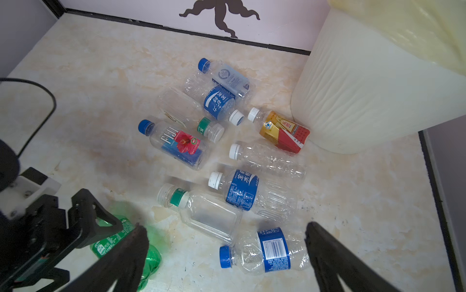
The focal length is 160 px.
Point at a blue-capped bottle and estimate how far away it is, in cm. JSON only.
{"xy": [272, 250], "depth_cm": 26.2}
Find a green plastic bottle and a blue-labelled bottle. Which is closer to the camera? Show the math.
Green plastic bottle: pixel (101, 247), depth ≈ 25.8 cm
Blue-labelled bottle: pixel (254, 194), depth ≈ 28.7 cm
Compare the depths: 25.8 < 28.7
Answer: green plastic bottle
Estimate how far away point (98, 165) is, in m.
0.368
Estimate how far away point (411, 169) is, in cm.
36.5
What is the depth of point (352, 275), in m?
0.062
